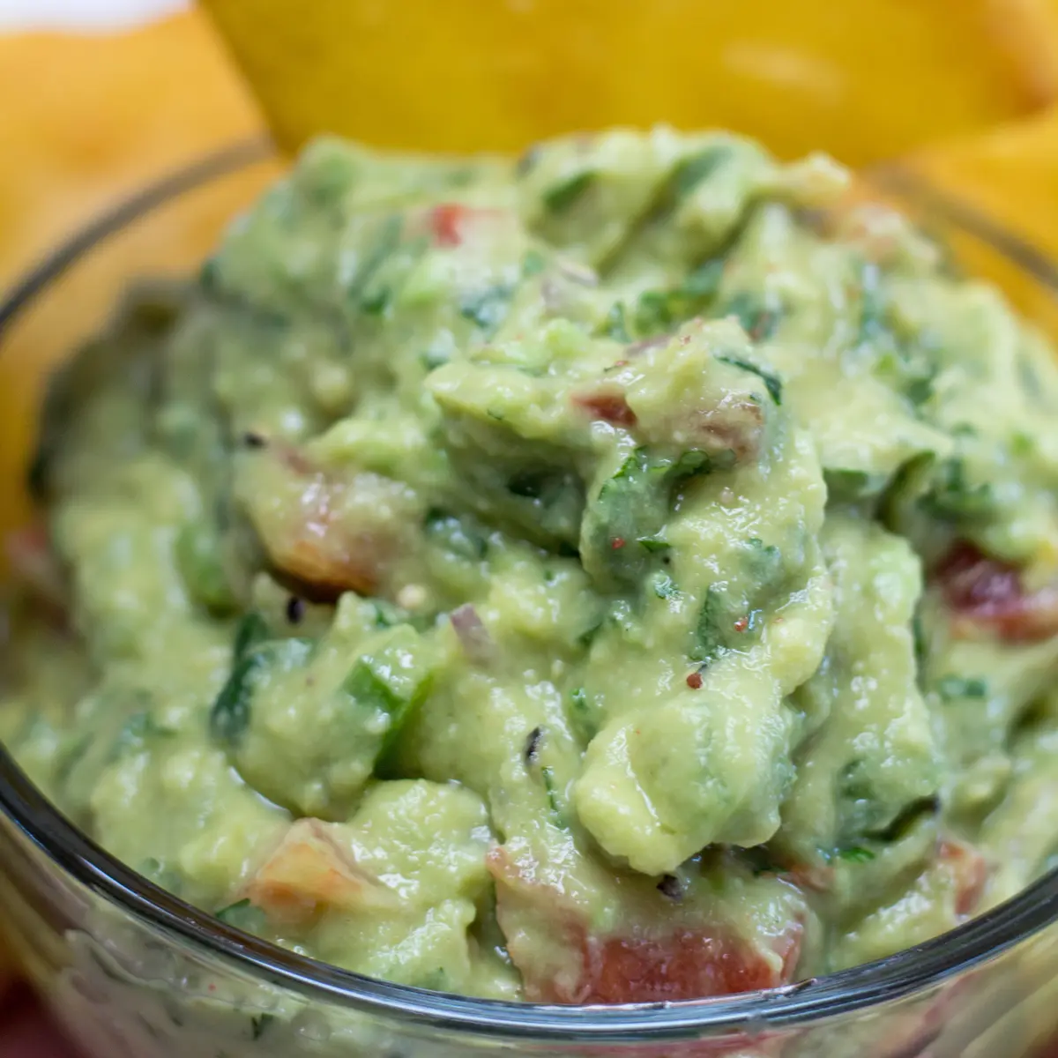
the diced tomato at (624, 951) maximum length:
1.8 cm
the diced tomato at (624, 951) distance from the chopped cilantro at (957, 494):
4.2 cm
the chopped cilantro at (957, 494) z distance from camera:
13.7 cm
